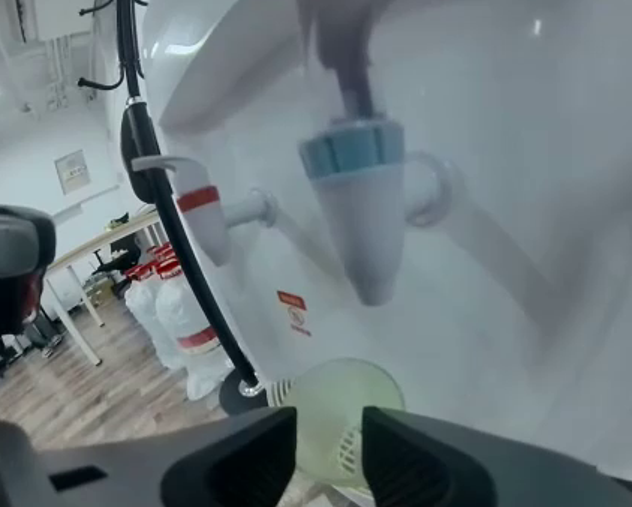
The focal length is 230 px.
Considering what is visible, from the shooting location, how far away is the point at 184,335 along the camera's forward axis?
2.748 ft

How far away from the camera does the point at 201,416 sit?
2.321 ft

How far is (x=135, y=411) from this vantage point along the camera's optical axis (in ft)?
2.45

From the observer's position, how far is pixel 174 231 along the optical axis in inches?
21.77

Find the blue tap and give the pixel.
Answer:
(357, 200)

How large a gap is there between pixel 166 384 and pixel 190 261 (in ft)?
2.66

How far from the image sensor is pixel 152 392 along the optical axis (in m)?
0.85

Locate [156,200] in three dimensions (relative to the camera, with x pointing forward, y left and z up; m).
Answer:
(0.547, 0.426, 0.156)

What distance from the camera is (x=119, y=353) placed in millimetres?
1224

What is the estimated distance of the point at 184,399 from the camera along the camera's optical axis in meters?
0.79

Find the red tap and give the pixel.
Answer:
(210, 207)

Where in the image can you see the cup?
[343, 392]

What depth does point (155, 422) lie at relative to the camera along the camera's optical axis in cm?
68.5

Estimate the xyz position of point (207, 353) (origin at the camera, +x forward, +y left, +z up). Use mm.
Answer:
(881, 487, -425)

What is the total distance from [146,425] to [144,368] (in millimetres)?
452
